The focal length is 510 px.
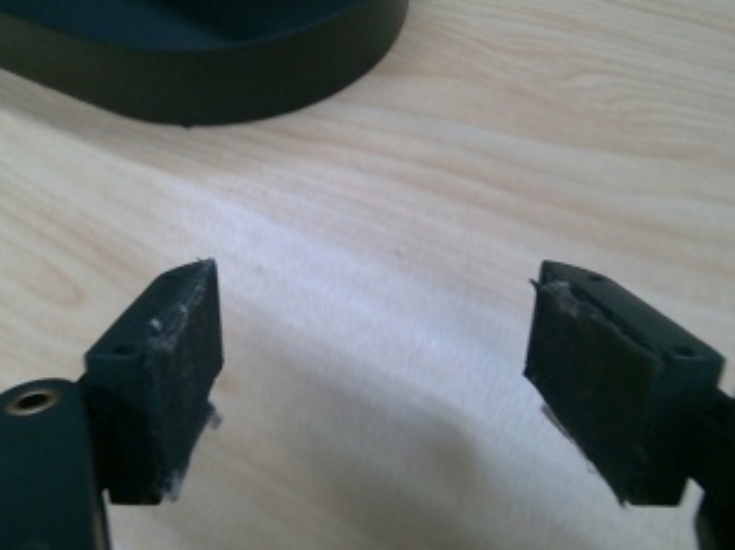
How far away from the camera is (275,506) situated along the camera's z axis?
0.114 meters

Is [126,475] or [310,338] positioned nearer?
[126,475]

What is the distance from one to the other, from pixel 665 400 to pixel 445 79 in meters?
0.144

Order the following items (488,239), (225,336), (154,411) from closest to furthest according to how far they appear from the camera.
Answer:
(154,411) → (225,336) → (488,239)

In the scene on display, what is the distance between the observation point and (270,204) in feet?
0.509

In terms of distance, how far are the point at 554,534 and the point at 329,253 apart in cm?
8.9

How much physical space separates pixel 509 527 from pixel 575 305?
0.192ft

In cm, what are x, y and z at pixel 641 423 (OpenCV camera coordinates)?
(3.8, 2.1, 7.3)

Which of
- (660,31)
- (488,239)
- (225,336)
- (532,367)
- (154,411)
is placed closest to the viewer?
(154,411)

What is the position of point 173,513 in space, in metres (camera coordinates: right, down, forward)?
(-0.044, 0.054, 0.112)

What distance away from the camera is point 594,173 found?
16.8cm

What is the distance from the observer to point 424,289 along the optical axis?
0.144 m

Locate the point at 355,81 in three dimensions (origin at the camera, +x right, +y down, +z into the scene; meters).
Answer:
(-0.004, -0.069, 0.182)

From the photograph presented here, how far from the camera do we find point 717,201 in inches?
6.52

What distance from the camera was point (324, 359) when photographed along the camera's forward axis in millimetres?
132

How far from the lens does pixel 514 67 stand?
0.191m

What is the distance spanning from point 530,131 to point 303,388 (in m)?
0.115

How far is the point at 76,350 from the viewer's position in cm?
12.8

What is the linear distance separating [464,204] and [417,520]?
9.1 cm

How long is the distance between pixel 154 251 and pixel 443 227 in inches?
3.34

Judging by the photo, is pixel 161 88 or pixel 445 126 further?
pixel 445 126

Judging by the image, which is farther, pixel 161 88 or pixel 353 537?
pixel 161 88

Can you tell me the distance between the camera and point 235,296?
0.139m
